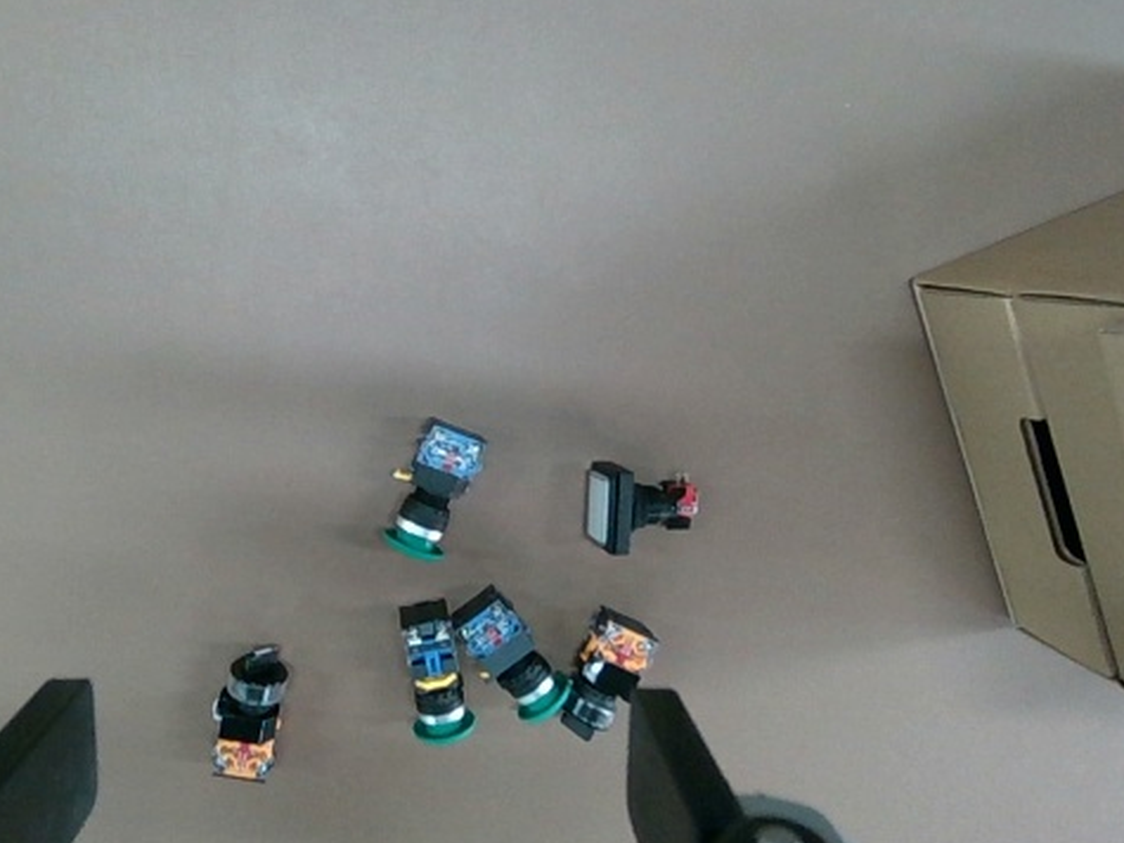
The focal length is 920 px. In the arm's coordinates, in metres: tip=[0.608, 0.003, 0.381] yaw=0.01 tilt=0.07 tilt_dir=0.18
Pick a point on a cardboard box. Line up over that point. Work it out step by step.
Cardboard box: pixel (1054, 327)
Going straight down, the gripper lands at: (364, 406)
Offset right in the image: about 0.337 m
Offset up in the image: about 0.048 m
Image right, in the arm's axes = (cos(yaw), sin(yaw)) = (cos(0.01), sin(0.01)) = (1.000, 0.010)
Image up, in the arm's axes = (-sin(yaw), cos(yaw)) = (-0.010, 1.000)
Move = offset right * image right + offset up * image up = 0.337 * (1.000, 0.010) + 0.048 * (-0.010, 1.000) = (0.337, 0.051) m
Target = tip + move = (0.608, 0.003) + (0.337, 0.051) = (0.945, 0.054) m
Length of the move = sqrt(0.337^2 + 0.051^2) = 0.341 m
Lined up before moving (within 0.02 m)? 0.341 >= 0.02, so no
